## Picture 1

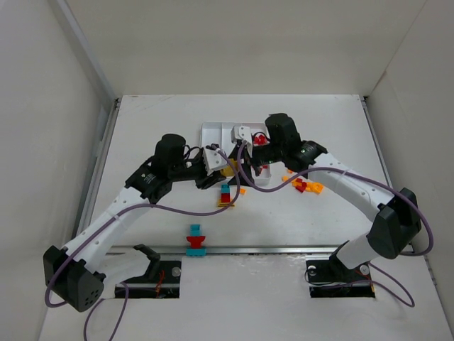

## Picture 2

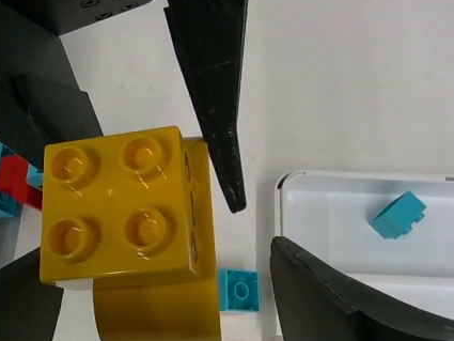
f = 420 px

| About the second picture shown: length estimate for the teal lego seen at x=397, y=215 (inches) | 1.7 |
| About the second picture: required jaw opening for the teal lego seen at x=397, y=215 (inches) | 1.0 |
